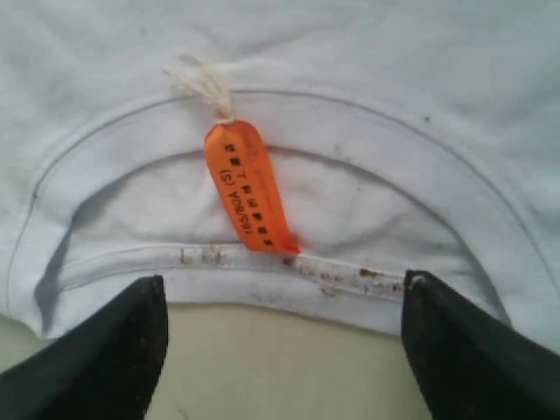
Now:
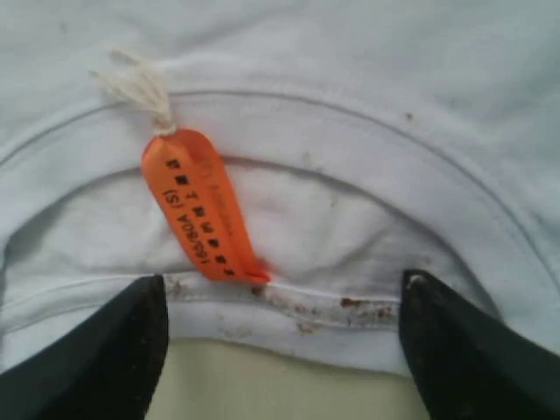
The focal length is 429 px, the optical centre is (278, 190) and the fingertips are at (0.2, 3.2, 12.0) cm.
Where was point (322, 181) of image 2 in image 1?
[350, 170]
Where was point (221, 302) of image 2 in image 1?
[255, 271]
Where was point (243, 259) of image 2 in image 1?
[279, 233]
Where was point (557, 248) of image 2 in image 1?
[548, 236]
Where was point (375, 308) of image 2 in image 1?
[390, 281]
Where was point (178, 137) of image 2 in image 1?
[235, 126]
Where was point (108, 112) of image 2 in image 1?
[175, 103]
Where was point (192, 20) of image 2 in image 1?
[252, 32]
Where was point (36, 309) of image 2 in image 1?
[93, 270]
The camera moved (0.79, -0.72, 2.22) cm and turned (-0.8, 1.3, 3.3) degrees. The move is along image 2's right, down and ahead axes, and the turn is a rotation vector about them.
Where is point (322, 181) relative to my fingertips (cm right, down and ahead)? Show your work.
Same point in image 1: (350, 170)
Lens distortion: small
Corrected for the turn = (350, 170) rotated by (0.8, -1.3, -3.3) degrees = (339, 160)
Disparity in y = 160 - 181 = -21 px
Pixels from centre = 160 - 190 = -30 px
Depth = (focal length * move down - pixels from centre * move ahead) / disparity = (429 * (-0.72) - (-30) * 2.22) / (-21) = (-308.88 - (-66.6)) / (-21) = -242.28 / (-21) = 11.5 cm
Right of the camera = (x - centre x) * depth / focal length = (322 - 278) * 11.5 / 429 = 1.2 cm
Down from the camera = (y - centre y) * depth / focal length = (181 - 190) * 11.5 / 429 = -0.2 cm
Offset = (right, down, depth) - fingertips = (1.2, -0.2, 11.5) - (0.2, 3.2, 12.0) = (1.0, -3.4, -0.5) cm
Between the fingers? no
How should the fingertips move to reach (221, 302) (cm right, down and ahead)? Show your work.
Same point in image 1: (255, 271)
Lens distortion: small
Corrected for the turn = (255, 271) rotated by (0.8, -1.3, -3.3) degrees = (250, 266)
Disparity in y = 266 - 302 = -36 px
Pixels from centre = 266 - 190 = 76 px
Depth = (focal length * move down - pixels from centre * move ahead) / disparity = (429 * (-0.72) - 76 * 2.22) / (-36) = (-308.88 - 168.72) / (-36) = -477.6 / (-36) = 13.3 cm
Right of the camera = (x - centre x) * depth / focal length = (221 - 278) * 13.3 / 429 = -1.8 cm
Down from the camera = (y - centre y) * depth / focal length = (302 - 190) * 13.3 / 429 = 3.5 cm
Offset = (right, down, depth) - fingertips = (-1.8, 3.5, 13.3) - (0.2, 3.2, 12.0) = (-2.0, 0.3, 1.3) cm
Between the fingers? maybe
